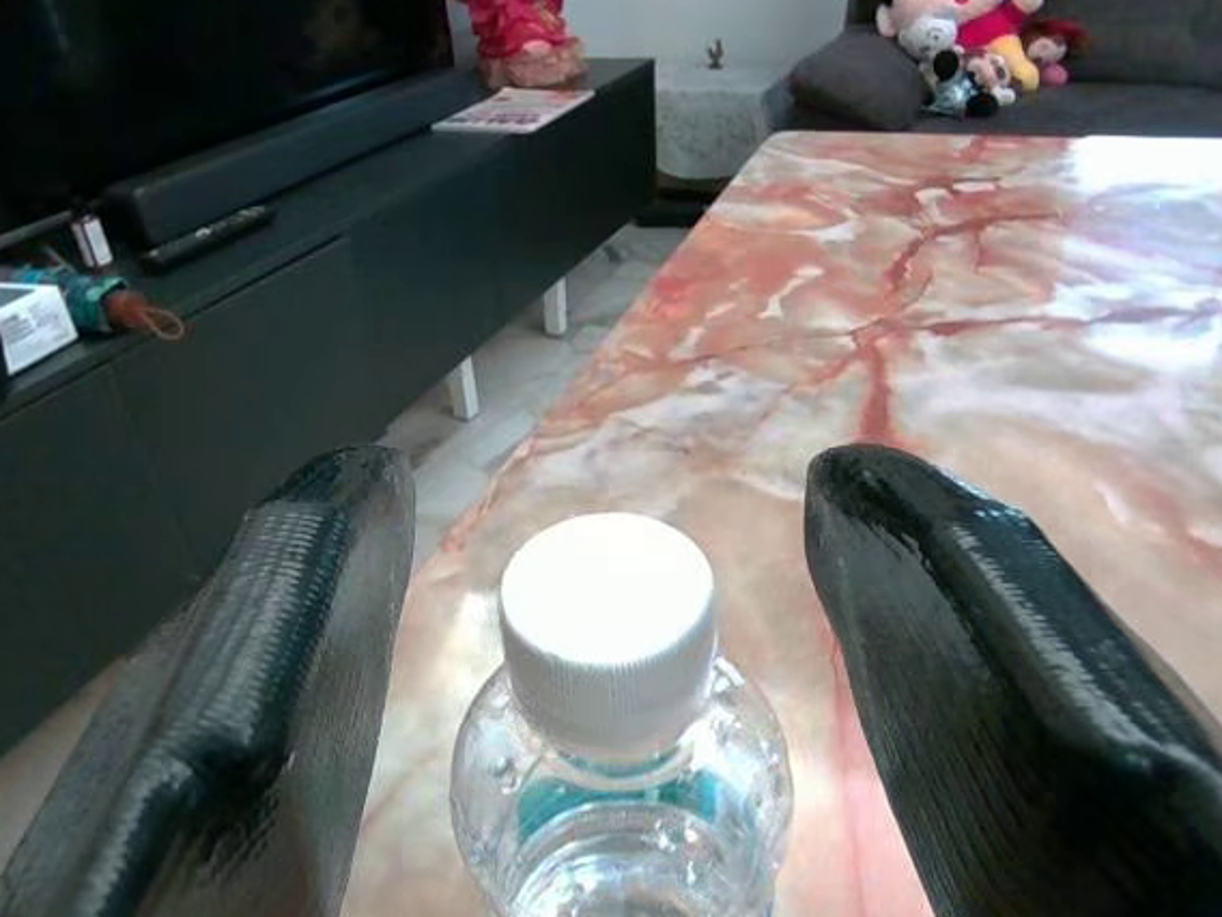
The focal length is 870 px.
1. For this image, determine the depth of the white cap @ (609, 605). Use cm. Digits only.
10.7
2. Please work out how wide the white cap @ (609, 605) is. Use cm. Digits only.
2.6
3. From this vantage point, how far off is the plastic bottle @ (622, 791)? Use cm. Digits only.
11.8
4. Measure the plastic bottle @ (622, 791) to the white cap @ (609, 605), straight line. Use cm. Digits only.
3.0
